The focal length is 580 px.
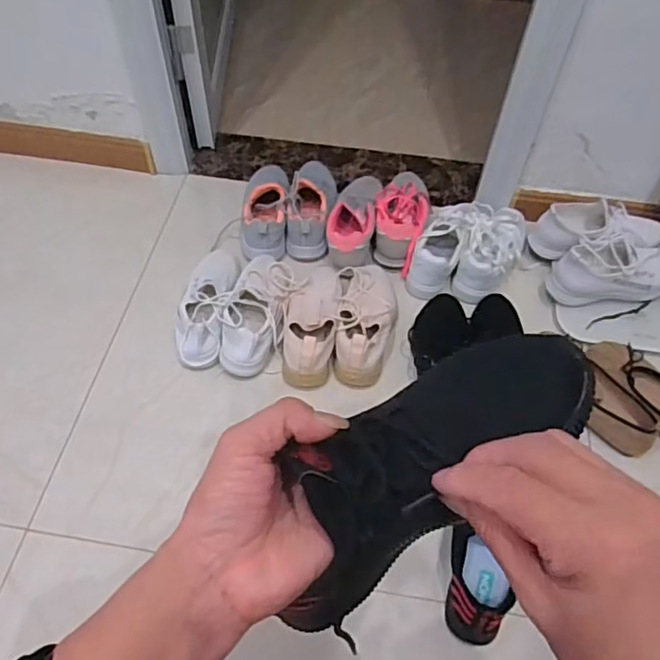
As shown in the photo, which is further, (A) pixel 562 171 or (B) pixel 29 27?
(B) pixel 29 27

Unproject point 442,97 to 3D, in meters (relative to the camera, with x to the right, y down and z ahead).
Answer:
(0.285, -0.587, 1.474)

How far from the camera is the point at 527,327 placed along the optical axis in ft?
3.36

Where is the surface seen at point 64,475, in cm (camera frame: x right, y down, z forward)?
(-39.7, 21.7, 87.2)

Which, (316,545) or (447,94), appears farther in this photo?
(447,94)

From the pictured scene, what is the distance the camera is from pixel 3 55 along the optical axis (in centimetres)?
184.7

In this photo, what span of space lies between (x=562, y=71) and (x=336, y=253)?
1.571ft

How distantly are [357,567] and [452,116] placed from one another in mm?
1290

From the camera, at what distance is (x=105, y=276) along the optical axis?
111.8 cm

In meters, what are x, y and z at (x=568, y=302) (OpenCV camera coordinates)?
(0.419, -0.048, 1.028)

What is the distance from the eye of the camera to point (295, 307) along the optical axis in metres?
1.00

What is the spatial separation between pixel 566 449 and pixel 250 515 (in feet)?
0.47

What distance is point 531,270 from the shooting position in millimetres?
1136

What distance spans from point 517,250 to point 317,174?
16.93 inches

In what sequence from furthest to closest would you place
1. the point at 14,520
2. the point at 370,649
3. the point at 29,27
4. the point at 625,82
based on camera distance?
the point at 29,27, the point at 625,82, the point at 14,520, the point at 370,649

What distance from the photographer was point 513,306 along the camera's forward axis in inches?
40.87

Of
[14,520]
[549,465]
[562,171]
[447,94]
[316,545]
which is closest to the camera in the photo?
[549,465]

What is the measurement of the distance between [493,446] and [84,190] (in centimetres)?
119.2

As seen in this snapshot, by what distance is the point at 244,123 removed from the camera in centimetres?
136.2

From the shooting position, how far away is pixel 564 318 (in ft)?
3.40

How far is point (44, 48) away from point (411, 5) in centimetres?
124.3

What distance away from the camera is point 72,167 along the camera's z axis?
1256 mm

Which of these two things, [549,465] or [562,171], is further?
[562,171]
